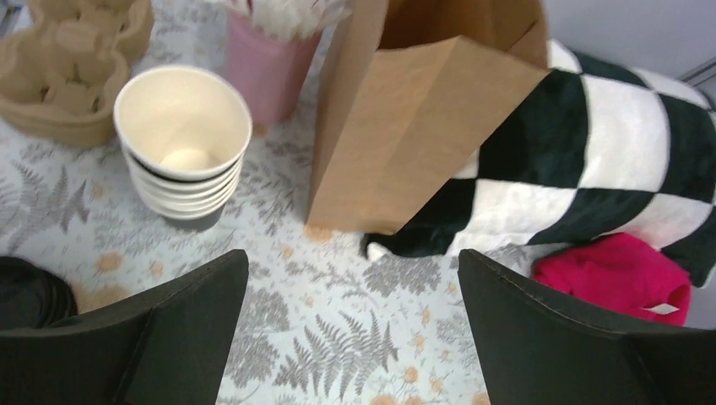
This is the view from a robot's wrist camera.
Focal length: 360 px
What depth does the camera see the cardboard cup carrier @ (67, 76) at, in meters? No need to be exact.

Its depth is about 0.38 meters.

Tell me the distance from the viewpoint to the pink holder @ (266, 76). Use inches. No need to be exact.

Around 16 inches.

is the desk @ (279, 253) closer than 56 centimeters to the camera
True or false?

True.

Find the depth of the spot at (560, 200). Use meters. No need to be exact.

Around 0.47 meters.

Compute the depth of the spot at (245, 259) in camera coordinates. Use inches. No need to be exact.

Close to 6 inches.

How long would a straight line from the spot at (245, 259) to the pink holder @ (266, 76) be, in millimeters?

I'd say 322 millimeters.

